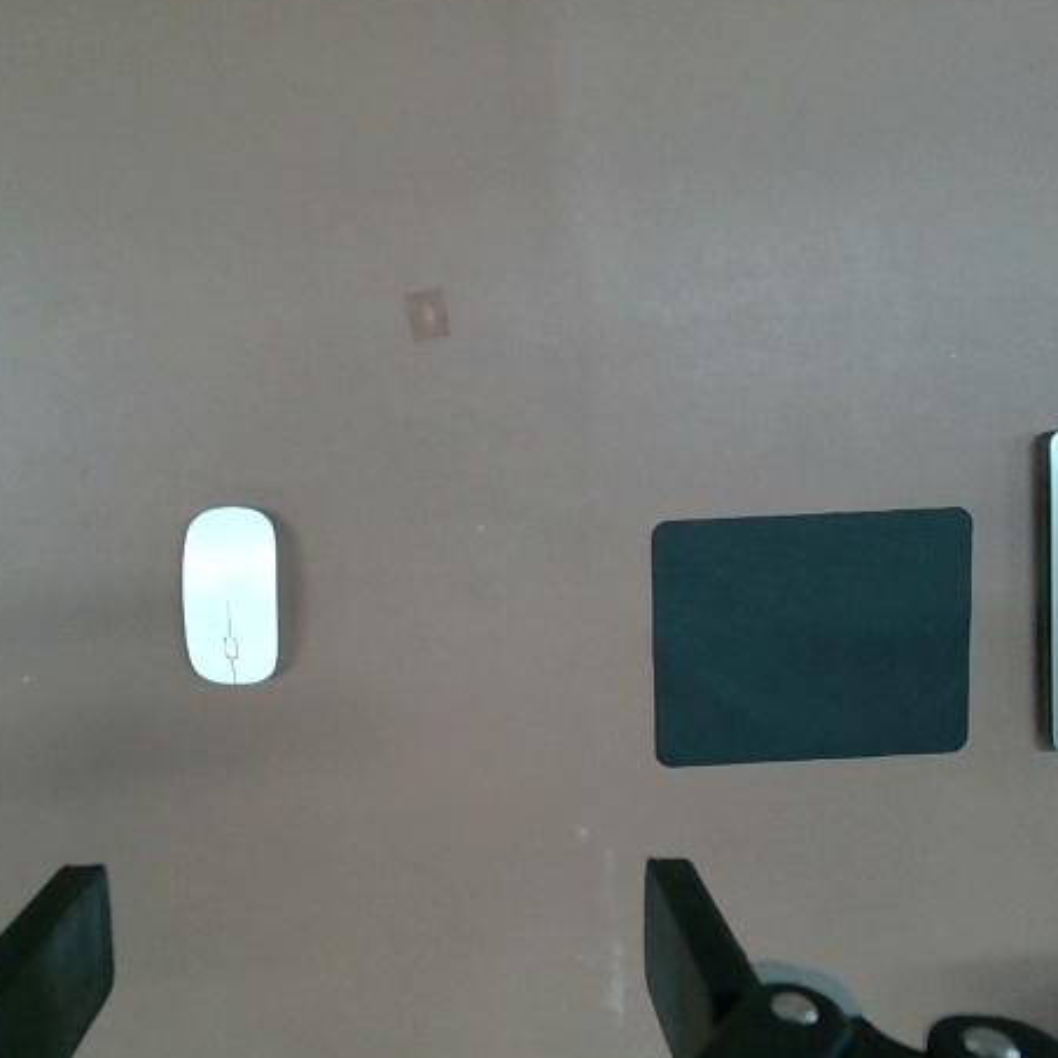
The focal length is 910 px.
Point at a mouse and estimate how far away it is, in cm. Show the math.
Position in the image: (232, 624)
Endpoints: (231, 507), (231, 683)
Apparent span = 683 - 507 = 176 px
Physical span ≈ 11.1 cm
Depth = focal length · physical span / apparent span = 910 · 11.1 / 176 = 57.4 cm
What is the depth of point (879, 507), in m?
0.570
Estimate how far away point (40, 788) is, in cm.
59.2
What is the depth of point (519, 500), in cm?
56.9
